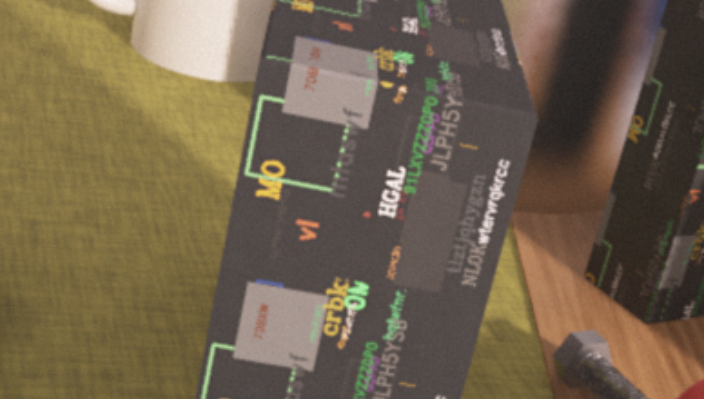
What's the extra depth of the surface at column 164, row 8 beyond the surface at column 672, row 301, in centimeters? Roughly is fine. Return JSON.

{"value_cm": 15}

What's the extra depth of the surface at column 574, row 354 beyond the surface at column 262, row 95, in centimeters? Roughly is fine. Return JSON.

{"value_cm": 20}

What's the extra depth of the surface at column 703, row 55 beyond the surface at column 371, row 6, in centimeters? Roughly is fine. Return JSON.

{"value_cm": 18}

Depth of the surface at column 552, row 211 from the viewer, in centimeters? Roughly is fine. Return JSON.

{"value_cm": 65}

